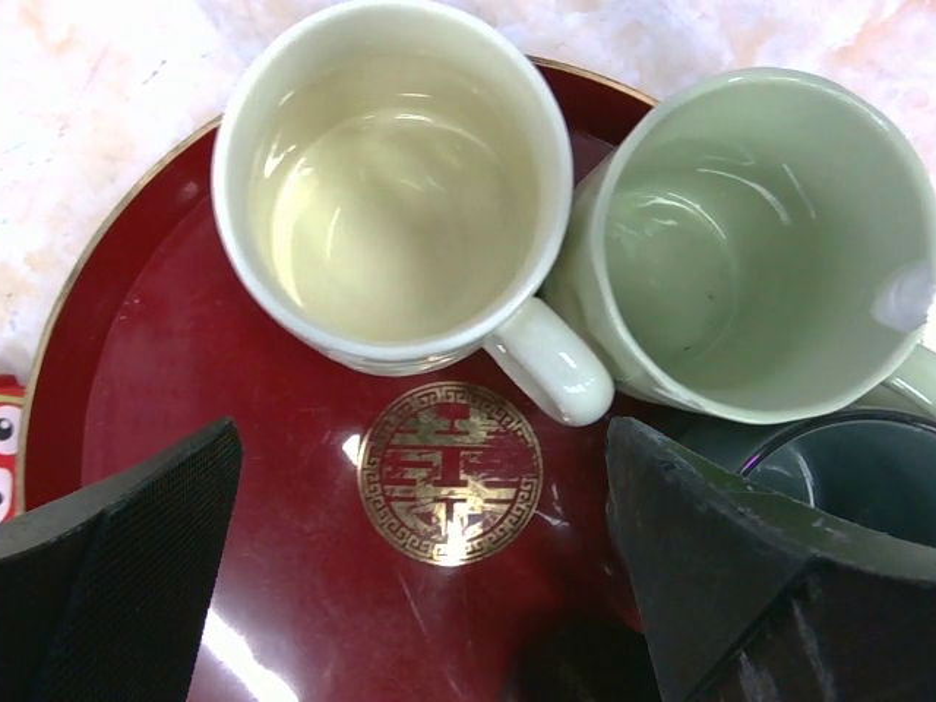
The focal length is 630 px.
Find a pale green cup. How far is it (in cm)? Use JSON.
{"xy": [759, 234], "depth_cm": 21.5}
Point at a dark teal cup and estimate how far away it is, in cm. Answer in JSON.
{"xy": [904, 489], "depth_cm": 18.3}
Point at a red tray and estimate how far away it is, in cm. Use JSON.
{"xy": [158, 380], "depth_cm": 24.0}
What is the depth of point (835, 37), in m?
0.25
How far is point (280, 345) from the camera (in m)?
0.24
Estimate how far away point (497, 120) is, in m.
0.17
